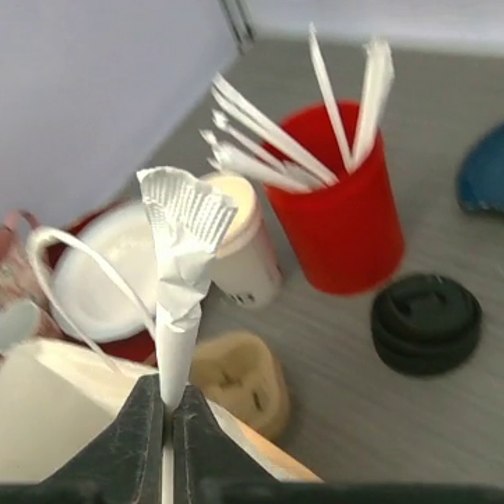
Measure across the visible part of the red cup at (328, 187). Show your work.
Real size ≈ 17.9 cm
Edge pixels: (311, 107), (352, 294)
Size in pixels = √((352 − 311)² + (294 − 107)²) = 191 px
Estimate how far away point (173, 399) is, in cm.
12.3
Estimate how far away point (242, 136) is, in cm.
45.4
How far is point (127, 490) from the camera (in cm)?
7.7
